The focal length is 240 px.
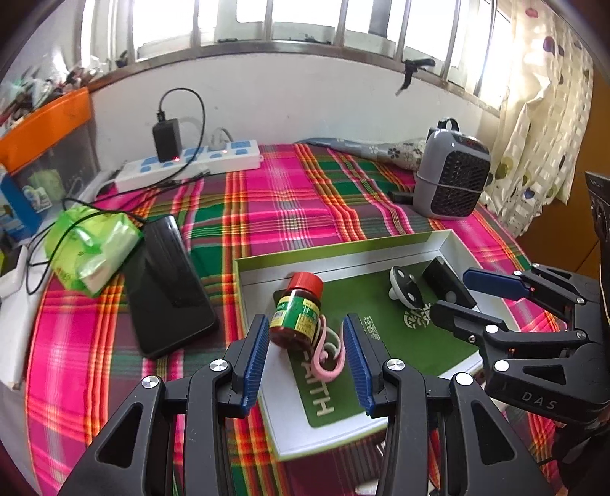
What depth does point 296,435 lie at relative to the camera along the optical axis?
0.405 feet

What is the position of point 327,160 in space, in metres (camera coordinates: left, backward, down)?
(-0.042, -0.397, -0.179)

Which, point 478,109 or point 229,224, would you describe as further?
point 478,109

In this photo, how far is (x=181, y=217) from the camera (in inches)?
10.14

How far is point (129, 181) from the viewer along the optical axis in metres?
0.284

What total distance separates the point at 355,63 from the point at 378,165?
22.2 centimetres

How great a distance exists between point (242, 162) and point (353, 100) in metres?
0.272

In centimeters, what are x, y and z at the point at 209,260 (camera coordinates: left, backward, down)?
(9.1, -21.5, 0.0)

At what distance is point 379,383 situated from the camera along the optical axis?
0.071 meters

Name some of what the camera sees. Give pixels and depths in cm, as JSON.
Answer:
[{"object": "pink clip", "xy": [329, 350], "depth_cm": 15.6}, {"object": "bottle", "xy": [297, 312], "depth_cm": 15.4}, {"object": "plaid cloth", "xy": [289, 198], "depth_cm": 29.9}, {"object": "box", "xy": [343, 248], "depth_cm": 20.2}]

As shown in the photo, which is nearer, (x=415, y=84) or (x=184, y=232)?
(x=184, y=232)

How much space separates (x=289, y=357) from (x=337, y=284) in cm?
8.0

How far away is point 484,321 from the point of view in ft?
0.325

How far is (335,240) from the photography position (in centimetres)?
25.1

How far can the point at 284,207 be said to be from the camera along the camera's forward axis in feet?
0.928

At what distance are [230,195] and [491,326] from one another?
30.2 cm

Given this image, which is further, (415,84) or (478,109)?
(478,109)

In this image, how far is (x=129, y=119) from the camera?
0.315m
